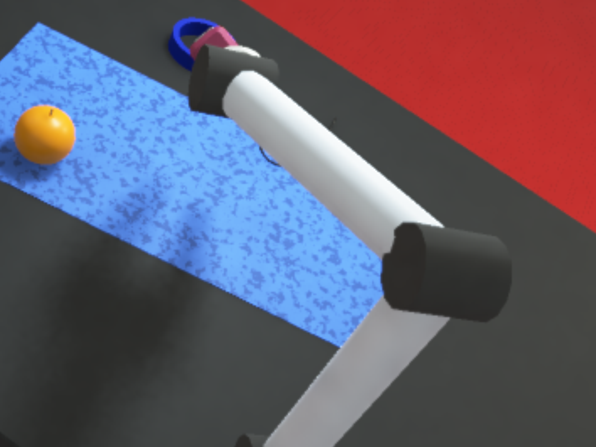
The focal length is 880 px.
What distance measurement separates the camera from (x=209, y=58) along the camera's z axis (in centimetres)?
64.3

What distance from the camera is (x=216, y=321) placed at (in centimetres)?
91.7

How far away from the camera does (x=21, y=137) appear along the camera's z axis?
0.917m

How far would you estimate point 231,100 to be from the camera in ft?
2.110

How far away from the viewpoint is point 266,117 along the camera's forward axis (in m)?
0.615

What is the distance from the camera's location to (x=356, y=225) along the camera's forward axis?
1.800 ft

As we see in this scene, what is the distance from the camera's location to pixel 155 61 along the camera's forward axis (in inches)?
45.24

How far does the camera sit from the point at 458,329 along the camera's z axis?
3.453ft

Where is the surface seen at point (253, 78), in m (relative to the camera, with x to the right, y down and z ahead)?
(-0.033, -0.107, 0.645)

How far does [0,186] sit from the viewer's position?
3.004 ft
